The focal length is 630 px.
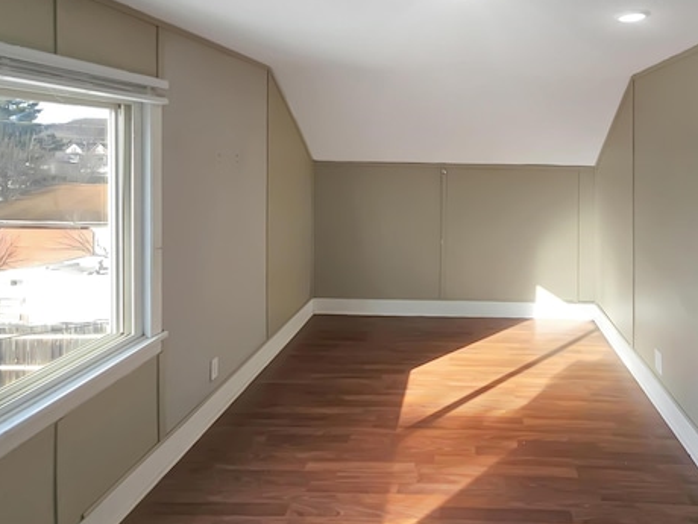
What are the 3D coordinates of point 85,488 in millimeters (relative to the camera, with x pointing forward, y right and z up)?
(2397, -985, -845)

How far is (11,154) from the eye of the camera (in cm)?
214

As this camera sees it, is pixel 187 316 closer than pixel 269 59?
Yes

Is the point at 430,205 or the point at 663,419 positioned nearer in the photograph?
the point at 663,419

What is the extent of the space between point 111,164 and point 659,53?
2.89 metres

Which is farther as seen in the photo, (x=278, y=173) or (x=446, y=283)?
(x=446, y=283)

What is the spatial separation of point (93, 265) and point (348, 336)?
10.3 ft

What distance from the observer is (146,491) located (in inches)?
111

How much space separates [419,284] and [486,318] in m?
0.73

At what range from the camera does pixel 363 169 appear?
6.25 meters

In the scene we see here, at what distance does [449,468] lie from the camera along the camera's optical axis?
3034 millimetres

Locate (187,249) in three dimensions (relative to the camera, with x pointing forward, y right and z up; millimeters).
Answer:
(3180, -812, 63)

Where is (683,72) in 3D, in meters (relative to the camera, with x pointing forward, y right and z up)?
(3.22, 1.74, 0.99)

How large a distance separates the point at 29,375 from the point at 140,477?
0.78m

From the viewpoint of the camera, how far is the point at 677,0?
7.78ft

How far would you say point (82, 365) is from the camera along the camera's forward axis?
8.05 feet

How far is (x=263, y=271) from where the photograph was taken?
447cm

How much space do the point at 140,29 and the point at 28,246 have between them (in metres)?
1.07

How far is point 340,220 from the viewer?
6334 mm

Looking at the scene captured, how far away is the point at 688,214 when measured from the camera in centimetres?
315

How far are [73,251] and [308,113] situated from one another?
2.96 m

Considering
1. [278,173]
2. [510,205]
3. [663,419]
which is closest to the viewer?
[663,419]

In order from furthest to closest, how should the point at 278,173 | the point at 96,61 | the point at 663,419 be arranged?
the point at 278,173, the point at 663,419, the point at 96,61
